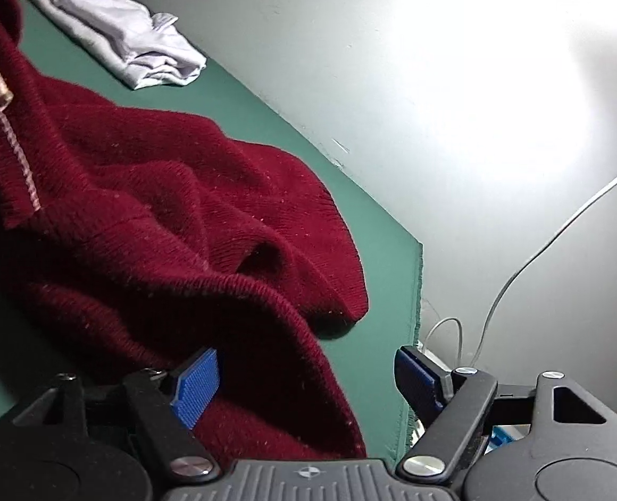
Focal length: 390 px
Input: What's the 3D distance point 486,71 to point 425,257? [cm] Round it. Number only.
Output: 34
Input: How far is point 111,499 away from point 596,438? [cm] Round it. Number only.
Output: 8
Input: the depth at point 466,21? [cm] Round it. Number only.
Output: 54
